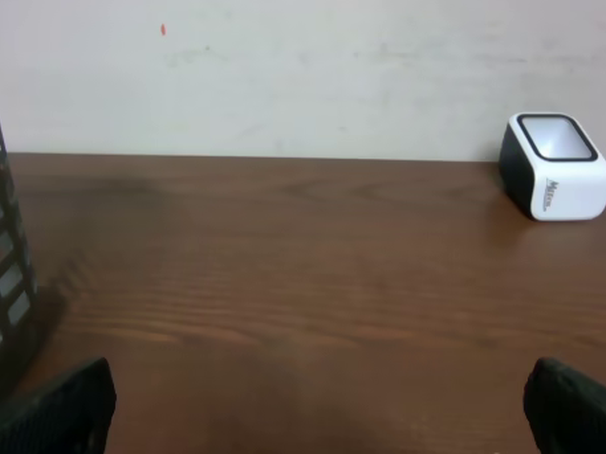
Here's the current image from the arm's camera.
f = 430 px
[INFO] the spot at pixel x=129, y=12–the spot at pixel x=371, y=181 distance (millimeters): 355
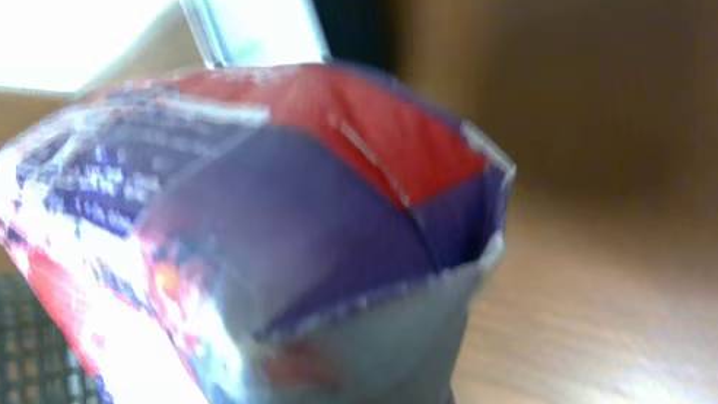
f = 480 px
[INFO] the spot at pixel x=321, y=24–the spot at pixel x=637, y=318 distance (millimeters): 182
